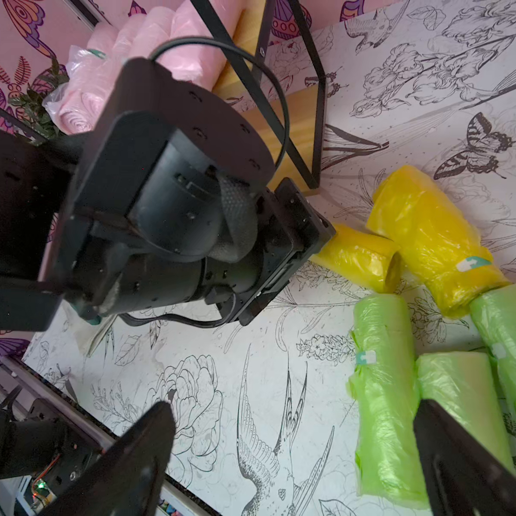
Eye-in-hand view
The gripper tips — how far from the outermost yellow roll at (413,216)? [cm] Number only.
22.2
